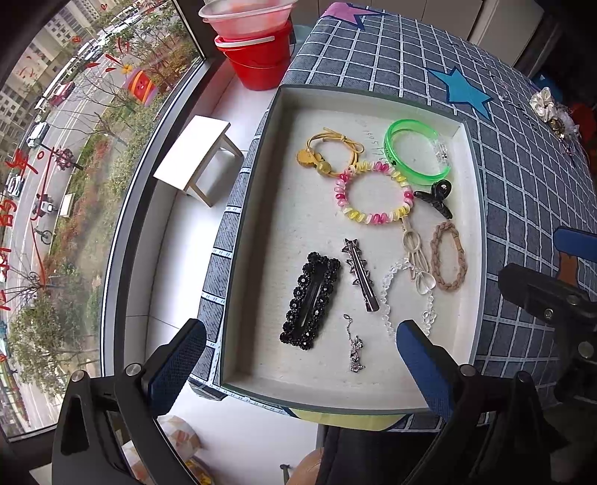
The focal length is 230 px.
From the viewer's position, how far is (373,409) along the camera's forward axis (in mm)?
149

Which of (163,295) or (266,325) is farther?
(163,295)

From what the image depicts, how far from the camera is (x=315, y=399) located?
0.17m

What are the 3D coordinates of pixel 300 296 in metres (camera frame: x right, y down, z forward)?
(0.000, 0.034, 0.185)

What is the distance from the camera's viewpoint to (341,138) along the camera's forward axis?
20.5cm

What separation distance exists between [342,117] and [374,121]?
1.42 inches

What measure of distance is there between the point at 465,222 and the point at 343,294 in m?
0.15

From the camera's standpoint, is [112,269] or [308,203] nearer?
[308,203]

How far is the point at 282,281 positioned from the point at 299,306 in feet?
0.09

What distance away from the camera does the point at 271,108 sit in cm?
19.2

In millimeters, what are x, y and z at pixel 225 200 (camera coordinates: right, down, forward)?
(-293, -208, 838)

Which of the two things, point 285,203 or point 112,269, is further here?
point 112,269

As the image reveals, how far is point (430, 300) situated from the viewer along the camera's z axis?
185mm

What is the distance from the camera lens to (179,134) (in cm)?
76.2

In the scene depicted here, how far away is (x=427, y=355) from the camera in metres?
0.07

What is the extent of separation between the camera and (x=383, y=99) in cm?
19.3

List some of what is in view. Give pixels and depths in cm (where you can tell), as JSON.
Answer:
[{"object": "shallow white tray", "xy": [258, 179], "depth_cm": 19.2}, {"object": "pink-yellow coil tie", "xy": [373, 196]}, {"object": "small white stool", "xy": [198, 157], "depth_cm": 65.7}, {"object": "green bangle", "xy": [418, 157]}, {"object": "spiked silver clip", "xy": [360, 274], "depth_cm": 18.6}, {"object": "black beaded clip", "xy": [312, 300], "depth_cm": 18.8}]

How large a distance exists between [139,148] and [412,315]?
103.6cm
